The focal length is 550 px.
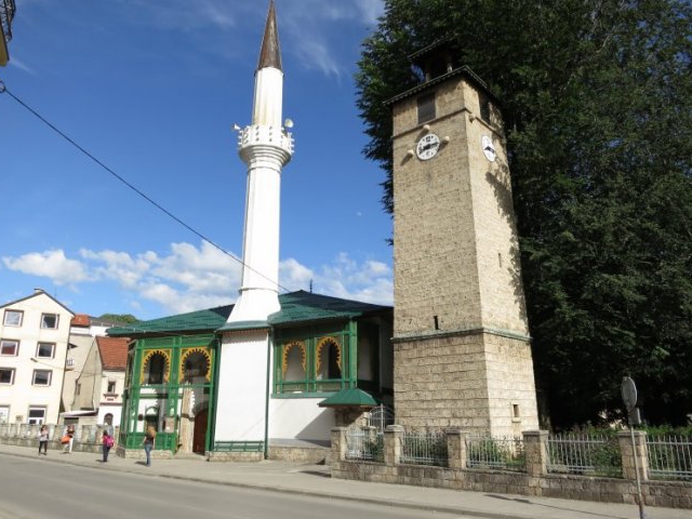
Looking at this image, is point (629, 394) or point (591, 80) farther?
point (591, 80)

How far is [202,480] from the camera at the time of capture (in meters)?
16.6

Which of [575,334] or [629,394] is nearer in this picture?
[629,394]

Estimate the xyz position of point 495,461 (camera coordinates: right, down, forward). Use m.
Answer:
(3.92, 5.28, 14.34)

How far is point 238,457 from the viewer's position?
2286cm

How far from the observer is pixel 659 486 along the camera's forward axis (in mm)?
11440

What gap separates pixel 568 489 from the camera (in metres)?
12.6

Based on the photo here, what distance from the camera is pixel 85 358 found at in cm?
4891

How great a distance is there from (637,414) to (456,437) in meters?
5.28

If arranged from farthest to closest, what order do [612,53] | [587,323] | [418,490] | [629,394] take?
[612,53] > [587,323] > [418,490] > [629,394]

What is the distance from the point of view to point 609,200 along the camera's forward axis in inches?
734

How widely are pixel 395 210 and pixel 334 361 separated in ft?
25.0

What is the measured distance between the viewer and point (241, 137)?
28494 mm

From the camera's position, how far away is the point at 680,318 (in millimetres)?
17950

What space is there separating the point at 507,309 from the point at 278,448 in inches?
423

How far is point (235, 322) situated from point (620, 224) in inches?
646

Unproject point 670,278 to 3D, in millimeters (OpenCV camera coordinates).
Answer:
(10349, 603, 17479)

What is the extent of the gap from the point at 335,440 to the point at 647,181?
13761 millimetres

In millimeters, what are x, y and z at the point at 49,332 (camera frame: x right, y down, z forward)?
(-23858, 5868, 43905)

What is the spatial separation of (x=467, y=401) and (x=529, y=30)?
1434 cm

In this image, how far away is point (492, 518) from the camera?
10.8 metres

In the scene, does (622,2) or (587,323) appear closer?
(587,323)

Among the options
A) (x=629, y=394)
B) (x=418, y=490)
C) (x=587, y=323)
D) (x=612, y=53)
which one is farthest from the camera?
(x=612, y=53)
